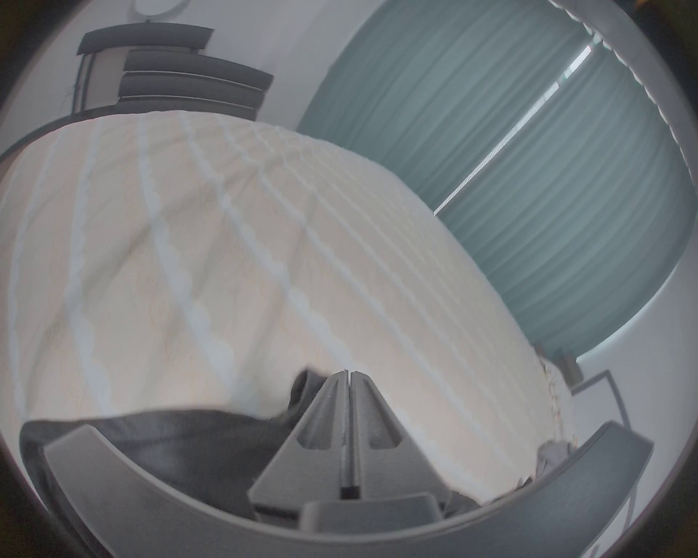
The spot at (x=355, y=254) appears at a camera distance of 10 in.
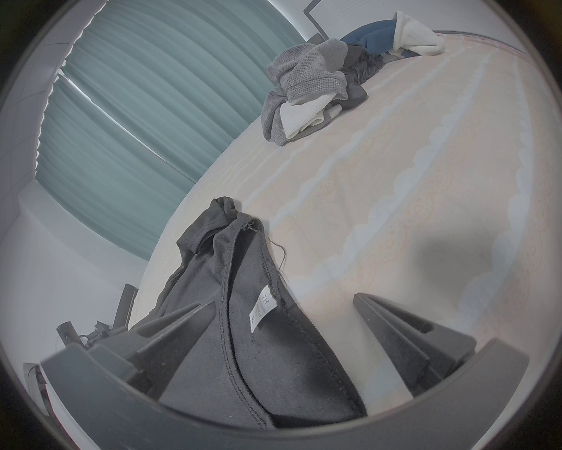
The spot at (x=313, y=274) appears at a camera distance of 4 in.
